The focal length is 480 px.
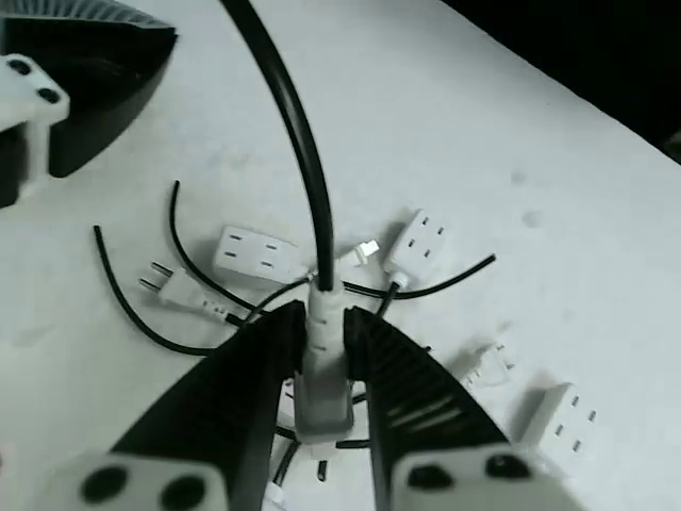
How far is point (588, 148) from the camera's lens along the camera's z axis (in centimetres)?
41.9

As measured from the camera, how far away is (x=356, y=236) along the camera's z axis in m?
0.334

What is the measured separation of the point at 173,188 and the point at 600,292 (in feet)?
1.001

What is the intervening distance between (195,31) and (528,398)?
39.0 centimetres

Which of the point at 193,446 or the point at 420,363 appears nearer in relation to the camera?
the point at 193,446

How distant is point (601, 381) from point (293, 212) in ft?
0.749

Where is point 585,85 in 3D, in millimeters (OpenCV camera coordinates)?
(237, -154, 458)

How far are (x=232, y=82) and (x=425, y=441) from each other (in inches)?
14.59

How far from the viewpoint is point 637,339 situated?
1.074 feet

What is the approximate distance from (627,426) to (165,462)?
307 millimetres

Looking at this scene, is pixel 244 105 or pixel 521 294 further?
pixel 244 105

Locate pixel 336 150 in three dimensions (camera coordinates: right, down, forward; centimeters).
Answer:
(0.2, -7.6, 37.2)

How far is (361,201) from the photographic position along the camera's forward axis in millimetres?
350

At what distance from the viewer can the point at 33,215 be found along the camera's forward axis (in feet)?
0.993

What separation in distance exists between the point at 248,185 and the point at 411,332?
0.153 m

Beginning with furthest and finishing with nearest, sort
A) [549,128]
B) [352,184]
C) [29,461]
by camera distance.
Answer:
[549,128]
[352,184]
[29,461]

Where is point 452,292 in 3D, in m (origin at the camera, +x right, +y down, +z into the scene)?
(0.079, 0.029, 0.323)

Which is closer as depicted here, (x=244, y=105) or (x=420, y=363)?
(x=420, y=363)

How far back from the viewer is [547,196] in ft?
1.252

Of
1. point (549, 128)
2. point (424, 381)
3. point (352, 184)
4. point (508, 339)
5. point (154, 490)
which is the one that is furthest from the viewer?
point (549, 128)

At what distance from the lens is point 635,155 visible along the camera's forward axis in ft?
1.391

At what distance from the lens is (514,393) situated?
293 mm

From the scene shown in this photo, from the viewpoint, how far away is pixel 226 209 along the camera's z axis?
0.331 m
